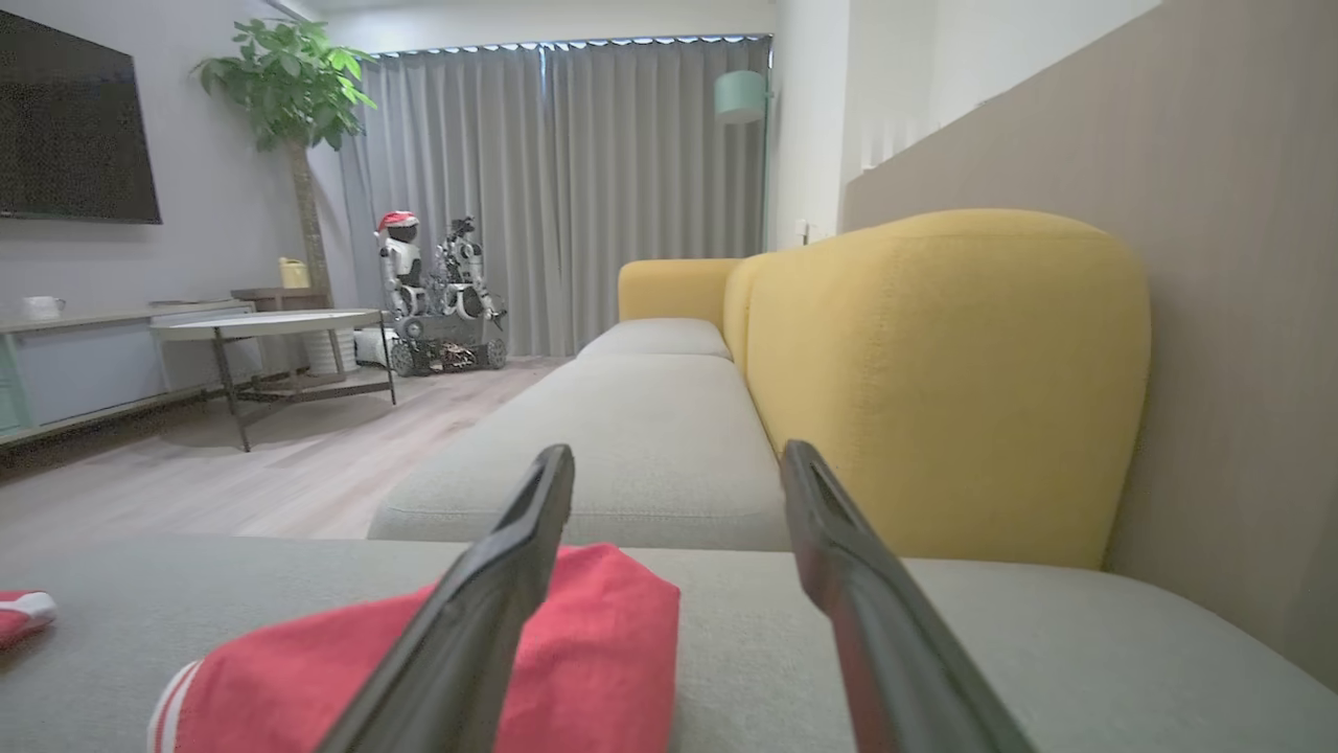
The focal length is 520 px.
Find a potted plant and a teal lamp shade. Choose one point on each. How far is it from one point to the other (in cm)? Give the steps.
Potted plant: pixel (290, 74), depth ≈ 257.2 cm
Teal lamp shade: pixel (740, 87), depth ≈ 285.2 cm
Gap in the image plane ≈ 235.8 cm
Depth gap = 285.2 - 257.2 = 28.0 cm
Distance = √(gap in the image plane² + depth gap²) = √(235.8² + 28.0²) = 237.5 cm
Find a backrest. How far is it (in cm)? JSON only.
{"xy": [949, 327], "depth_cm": 49.0}
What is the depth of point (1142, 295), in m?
0.482
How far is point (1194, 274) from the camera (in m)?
0.475
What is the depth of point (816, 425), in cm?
63.6
